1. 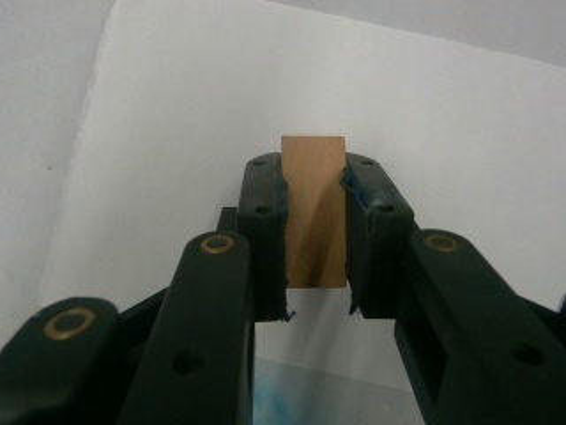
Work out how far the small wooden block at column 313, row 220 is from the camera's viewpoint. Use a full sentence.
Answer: The z-distance from the camera to the small wooden block at column 313, row 220 is 9.9 cm.
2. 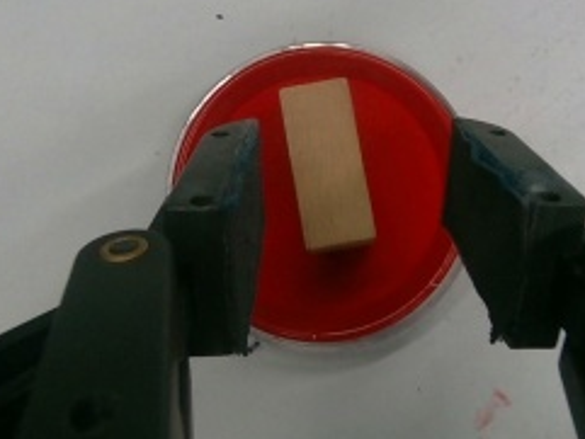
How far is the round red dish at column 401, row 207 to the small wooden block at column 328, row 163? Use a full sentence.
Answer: Between the round red dish at column 401, row 207 and the small wooden block at column 328, row 163, the distance is 2.5 cm.
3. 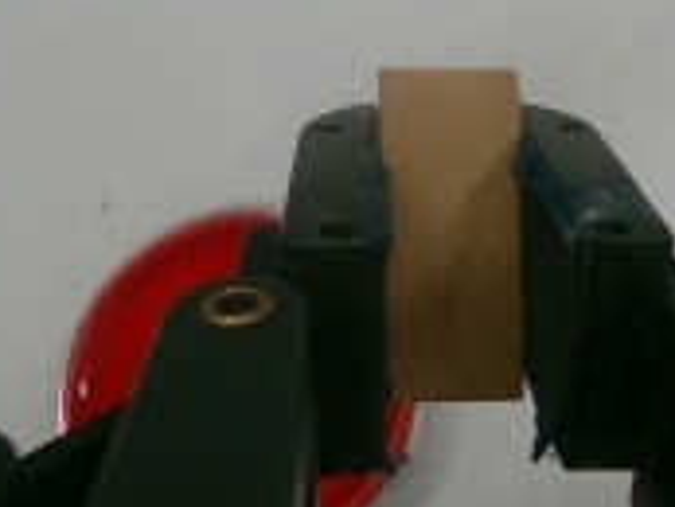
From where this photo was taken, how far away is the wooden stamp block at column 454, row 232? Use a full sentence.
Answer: Looking through the camera, the wooden stamp block at column 454, row 232 is about 10.0 cm away.
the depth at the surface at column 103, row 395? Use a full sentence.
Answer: Along the camera's viewing axis, the surface at column 103, row 395 is 18.8 cm out.
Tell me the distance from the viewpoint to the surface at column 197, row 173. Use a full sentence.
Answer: The z-distance from the camera to the surface at column 197, row 173 is 21.5 cm.
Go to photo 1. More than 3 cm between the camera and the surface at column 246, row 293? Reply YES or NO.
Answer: YES
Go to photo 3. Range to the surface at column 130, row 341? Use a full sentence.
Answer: The distance between the camera and the surface at column 130, row 341 comes out to 19.1 cm.
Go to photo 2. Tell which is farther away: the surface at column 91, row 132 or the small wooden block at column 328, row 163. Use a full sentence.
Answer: For the surface at column 91, row 132 versus the small wooden block at column 328, row 163, the deeper object is the surface at column 91, row 132.
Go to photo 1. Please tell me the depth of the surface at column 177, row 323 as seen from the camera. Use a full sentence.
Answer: The distance between the camera and the surface at column 177, row 323 comes out to 5.8 cm.
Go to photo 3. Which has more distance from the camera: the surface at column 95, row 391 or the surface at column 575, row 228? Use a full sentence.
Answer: Depth comparison of the surface at column 575, row 228 and the surface at column 95, row 391: the farther is the surface at column 95, row 391.
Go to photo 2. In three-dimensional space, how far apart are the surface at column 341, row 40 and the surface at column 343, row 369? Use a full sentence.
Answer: The vector from the surface at column 341, row 40 to the surface at column 343, row 369 has a length of 9.3 cm.
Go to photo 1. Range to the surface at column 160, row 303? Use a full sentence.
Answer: The range from the camera to the surface at column 160, row 303 is 7.4 cm.
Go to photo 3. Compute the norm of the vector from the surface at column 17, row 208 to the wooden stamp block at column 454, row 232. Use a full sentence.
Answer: The distance separating the surface at column 17, row 208 and the wooden stamp block at column 454, row 232 is roughly 15.3 cm.
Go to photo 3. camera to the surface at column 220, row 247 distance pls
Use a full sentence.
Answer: The z-distance from the camera to the surface at column 220, row 247 is 19.3 cm.
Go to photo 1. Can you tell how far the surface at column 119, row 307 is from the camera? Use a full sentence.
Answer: The surface at column 119, row 307 lies at roughly 11.0 cm from the camera.
